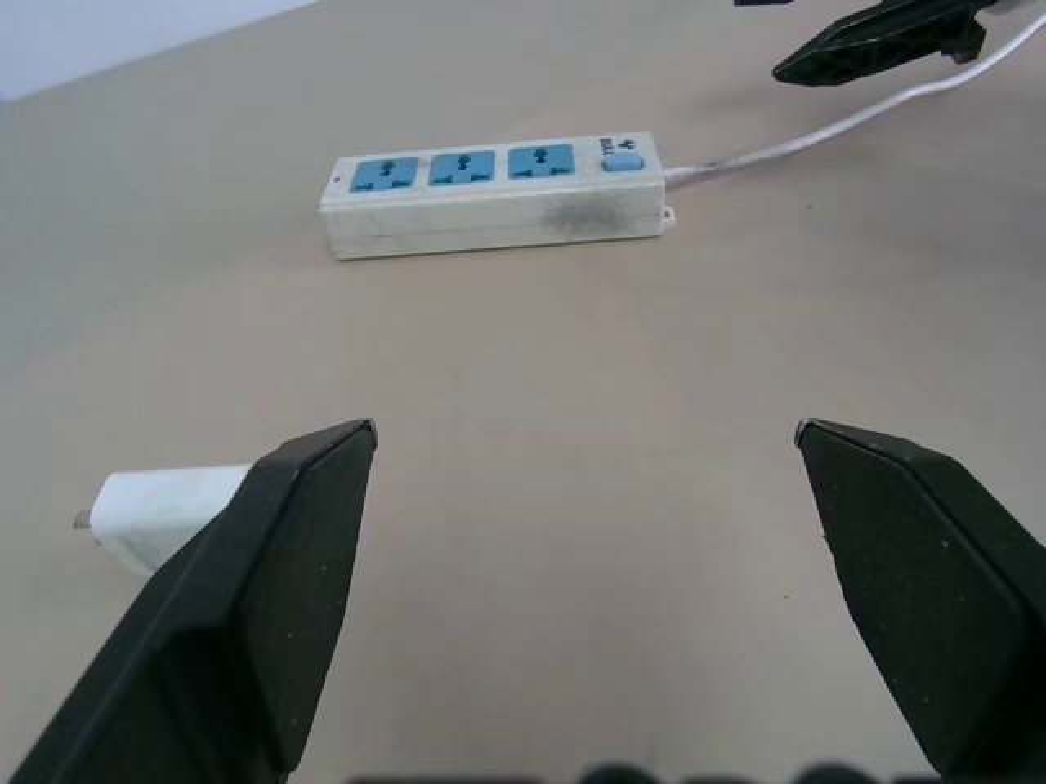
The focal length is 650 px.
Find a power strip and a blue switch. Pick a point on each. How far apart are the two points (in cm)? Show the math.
Power strip: pixel (582, 188), depth ~ 30.8 cm
Blue switch: pixel (618, 162), depth ~ 31.1 cm
Difference across the image ~ 2.2 cm
Depth difference = 31.1 - 30.8 = 0.3 cm
Distance = sqrt(difference across the image**2 + depth difference**2) = sqrt(2.2**2 + 0.3**2) = 2.2 cm
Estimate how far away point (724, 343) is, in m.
0.270
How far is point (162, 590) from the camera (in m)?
0.061
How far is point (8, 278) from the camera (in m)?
0.346
